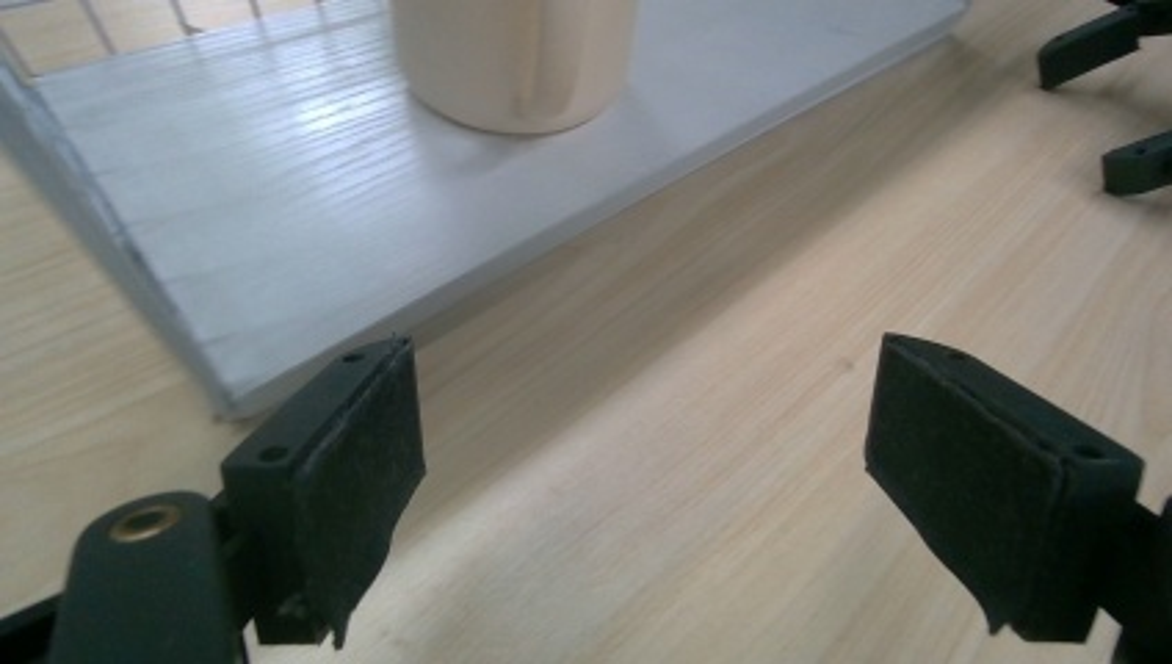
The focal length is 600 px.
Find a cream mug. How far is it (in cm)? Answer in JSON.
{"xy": [509, 62], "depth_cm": 18.1}
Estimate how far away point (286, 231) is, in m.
0.171
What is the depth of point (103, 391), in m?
0.152
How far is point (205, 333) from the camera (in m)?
0.149
